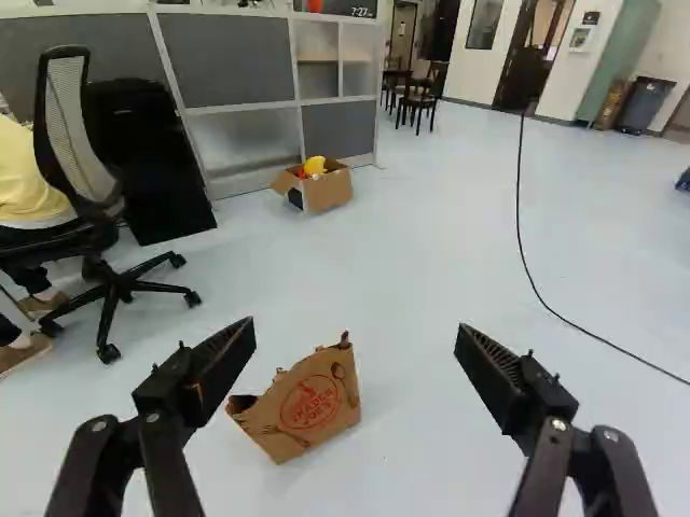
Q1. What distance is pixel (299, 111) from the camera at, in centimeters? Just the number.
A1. 210

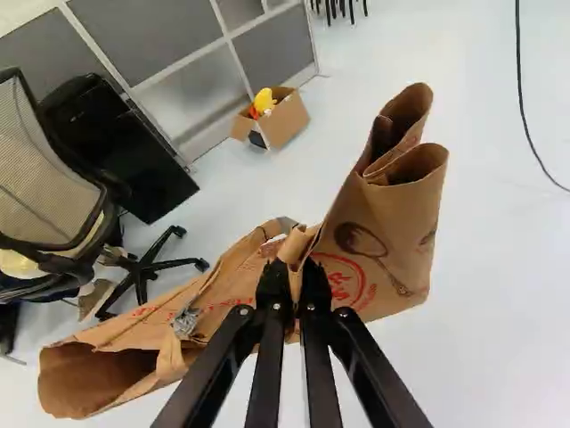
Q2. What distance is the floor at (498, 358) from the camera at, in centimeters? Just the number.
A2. 67

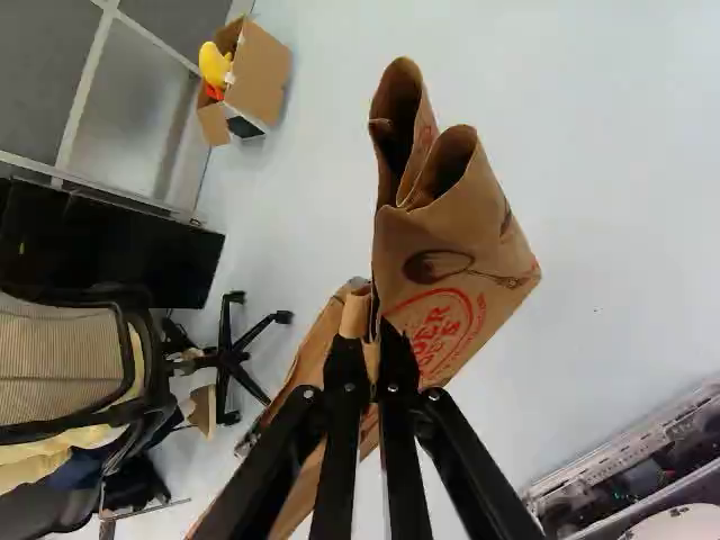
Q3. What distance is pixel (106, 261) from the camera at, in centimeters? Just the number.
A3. 114

